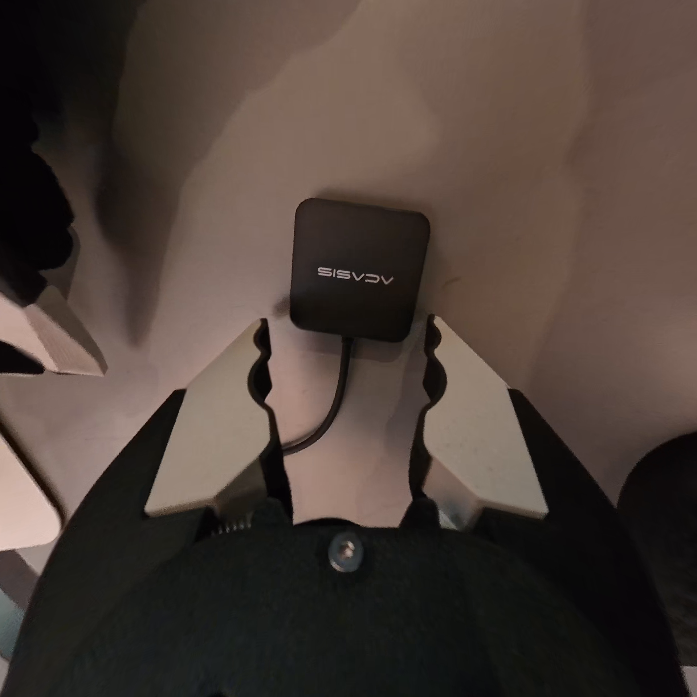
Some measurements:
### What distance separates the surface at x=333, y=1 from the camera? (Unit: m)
0.116 m.

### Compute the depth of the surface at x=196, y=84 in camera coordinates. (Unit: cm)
12.7 cm.

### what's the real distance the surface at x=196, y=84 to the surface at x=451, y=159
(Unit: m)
0.116 m.

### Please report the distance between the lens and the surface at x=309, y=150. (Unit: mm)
133 mm.

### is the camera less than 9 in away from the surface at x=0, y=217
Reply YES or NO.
YES.

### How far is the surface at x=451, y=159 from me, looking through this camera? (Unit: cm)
13.1 cm.

